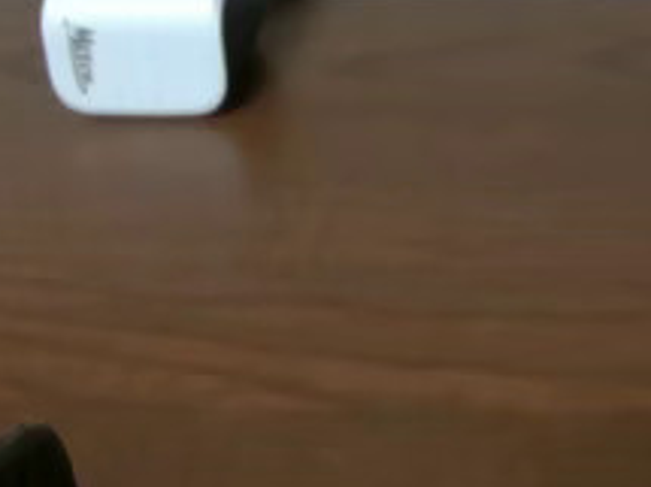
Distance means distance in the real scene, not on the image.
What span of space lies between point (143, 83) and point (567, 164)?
0.671ft

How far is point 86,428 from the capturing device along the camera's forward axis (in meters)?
0.35

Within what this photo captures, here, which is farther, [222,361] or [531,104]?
[531,104]

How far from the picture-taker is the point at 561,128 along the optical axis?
0.46 meters

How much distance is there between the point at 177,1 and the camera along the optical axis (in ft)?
1.53

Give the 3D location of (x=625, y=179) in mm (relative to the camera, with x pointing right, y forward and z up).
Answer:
(132, 420, 27)

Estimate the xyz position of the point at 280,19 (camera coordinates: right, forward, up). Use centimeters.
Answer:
(-2.5, 59.7, 13.4)

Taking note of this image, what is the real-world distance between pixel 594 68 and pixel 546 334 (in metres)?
0.21

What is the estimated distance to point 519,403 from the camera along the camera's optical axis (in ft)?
1.08

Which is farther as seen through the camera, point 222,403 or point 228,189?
point 228,189

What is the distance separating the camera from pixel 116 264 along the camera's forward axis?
0.42 metres

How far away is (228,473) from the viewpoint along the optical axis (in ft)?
1.07

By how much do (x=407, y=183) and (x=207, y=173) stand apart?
91 mm

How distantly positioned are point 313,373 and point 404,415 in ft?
0.13

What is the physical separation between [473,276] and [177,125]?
0.19m

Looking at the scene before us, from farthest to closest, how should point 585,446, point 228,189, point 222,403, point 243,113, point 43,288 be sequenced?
1. point 243,113
2. point 228,189
3. point 43,288
4. point 222,403
5. point 585,446

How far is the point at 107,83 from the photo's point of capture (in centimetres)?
49.4

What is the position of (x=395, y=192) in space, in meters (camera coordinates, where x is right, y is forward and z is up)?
(0.032, 0.437, 0.023)

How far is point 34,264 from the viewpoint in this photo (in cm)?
42.8

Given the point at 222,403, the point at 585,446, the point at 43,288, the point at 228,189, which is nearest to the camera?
the point at 585,446

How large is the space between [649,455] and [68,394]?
0.642 ft

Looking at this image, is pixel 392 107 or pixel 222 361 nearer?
pixel 222 361

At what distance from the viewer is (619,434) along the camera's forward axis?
0.31 metres
